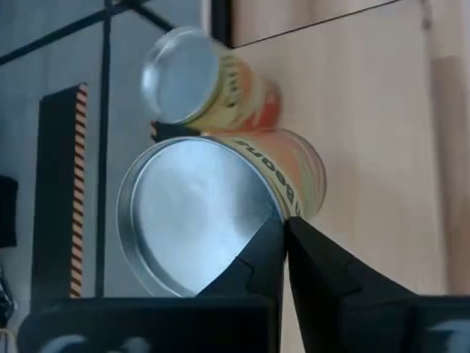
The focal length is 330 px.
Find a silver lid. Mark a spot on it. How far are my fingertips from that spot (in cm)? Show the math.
Where the fingertips would meet: at (284, 232), depth ~ 11.0 cm
Silver lid: at (181, 71), depth ~ 22.3 cm
Ahead = object depth - fingertip depth = 22.3 - 11.0 = 11.3 cm
Right of the fingertips ~ -6.0 cm
Down from the fingertips ~ -9.0 cm
Distance = sqrt(ahead**2 + right**2 + down**2) = sqrt(11.3**2 + (-6.0)**2 + (-9.0)**2) = 15.6 cm
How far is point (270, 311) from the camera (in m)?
0.035
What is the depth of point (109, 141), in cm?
167.0
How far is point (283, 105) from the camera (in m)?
0.294
